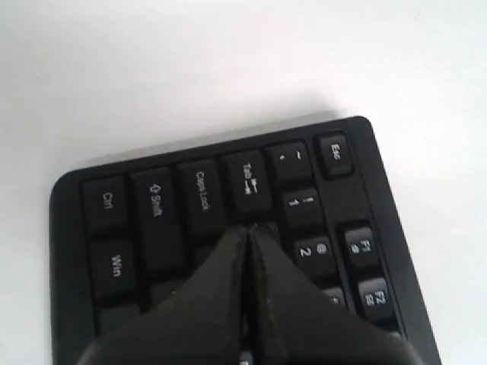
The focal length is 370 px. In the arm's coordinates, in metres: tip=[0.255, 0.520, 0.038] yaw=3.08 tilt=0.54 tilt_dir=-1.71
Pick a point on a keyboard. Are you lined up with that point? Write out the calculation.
Keyboard: at (138, 223)
Where the gripper would land: (239, 262)
Offset right in the image ≈ -0.041 m
Offset up in the image ≈ 0.016 m
Image right, in the arm's axes = (cos(yaw), sin(yaw)) = (cos(3.08), sin(3.08)) = (-0.998, 0.062)
Image up, in the arm's axes = (-sin(yaw), cos(yaw)) = (-0.062, -0.998)
Move = offset right · image right + offset up · image up = -0.041 · (-0.998, 0.062) + 0.016 · (-0.062, -0.998) = (0.040, -0.019) m
New position = tip + move = (0.255, 0.520) + (0.040, -0.019) = (0.295, 0.501) m
Length of the move = √(0.040² + (-0.019)²) = 0.044 m
Lined up (within 0.02 m)? 0.044 ≥ 0.02, so no
